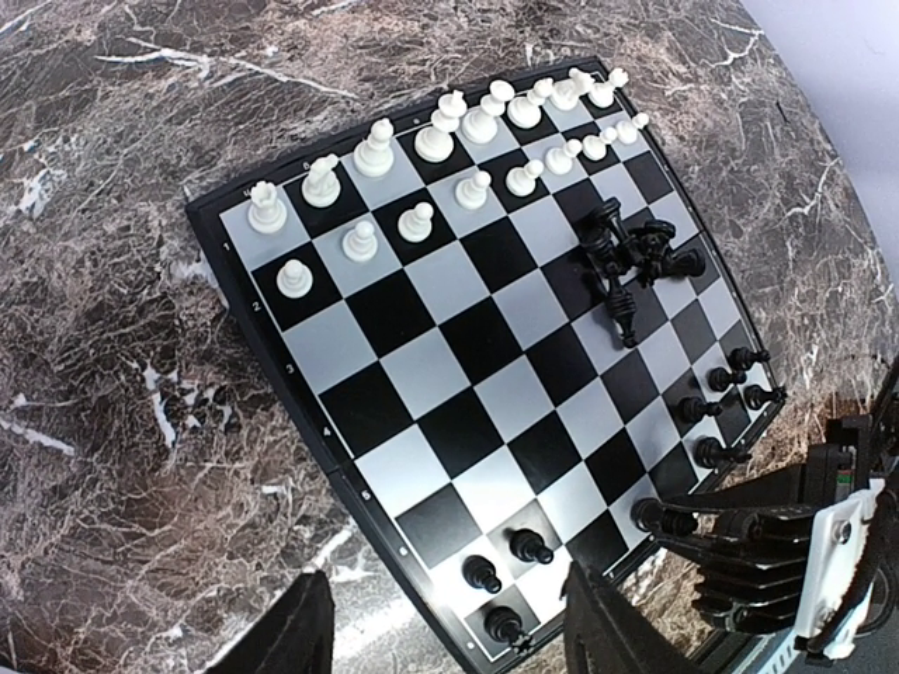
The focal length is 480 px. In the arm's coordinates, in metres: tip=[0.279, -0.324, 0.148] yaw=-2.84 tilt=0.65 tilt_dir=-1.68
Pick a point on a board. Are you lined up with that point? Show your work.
Board: at (454, 375)
Spot straight below the gripper: (368, 505)
Gap right in the image ≈ 0.040 m
Gap up in the image ≈ 0.059 m
Image right, in the arm's axes = (cos(yaw), sin(yaw)) = (cos(-2.84), sin(-2.84)) = (-0.955, -0.297)
Image up, in the arm's axes = (-sin(yaw), cos(yaw)) = (0.297, -0.955)
Move = gap right × image right + gap up × image up = 0.040 × (-0.955, -0.297) + 0.059 × (0.297, -0.955) = (-0.021, -0.068) m
Target = tip + move = (0.279, -0.324) + (-0.021, -0.068) = (0.258, -0.392) m
Length of the move = √((-0.021)² + (-0.068)²) = 0.071 m
Lined up (within 0.02 m)? 0.071 ≥ 0.02, so no
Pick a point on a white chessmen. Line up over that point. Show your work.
White chessmen: at (267, 216)
Spot straight below the gripper: (368, 505)
Gap right in the image ≈ -0.048 m
Gap up in the image ≈ 0.125 m
Image right, in the arm's axes = (cos(yaw), sin(yaw)) = (cos(-2.84), sin(-2.84)) = (-0.955, -0.297)
Image up, in the arm's axes = (-sin(yaw), cos(yaw)) = (0.297, -0.955)
Move = gap right × image right + gap up × image up = -0.048 × (-0.955, -0.297) + 0.125 × (0.297, -0.955) = (0.083, -0.105) m
Target = tip + move = (0.279, -0.324) + (0.083, -0.105) = (0.362, -0.429) m
Length of the move = √(0.083² + (-0.105)²) = 0.134 m
Lined up before the move (within 0.02 m)? 0.134 ≥ 0.02, so no
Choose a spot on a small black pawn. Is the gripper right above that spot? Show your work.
Small black pawn: at (722, 379)
Spot straight below the gripper: (368, 505)
Gap right in the image ≈ 0.213 m
Gap up in the image ≈ 0.055 m
Image right, in the arm's axes = (cos(yaw), sin(yaw)) = (cos(-2.84), sin(-2.84)) = (-0.955, -0.297)
Image up, in the arm's axes = (-sin(yaw), cos(yaw)) = (0.297, -0.955)
Move = gap right × image right + gap up × image up = 0.213 × (-0.955, -0.297) + 0.055 × (0.297, -0.955) = (-0.187, -0.116) m
Target = tip + move = (0.279, -0.324) + (-0.187, -0.116) = (0.092, -0.440) m
Length of the move = √((-0.187)² + (-0.116)²) = 0.220 m
Lined up (within 0.02 m)? 0.220 ≥ 0.02, so no
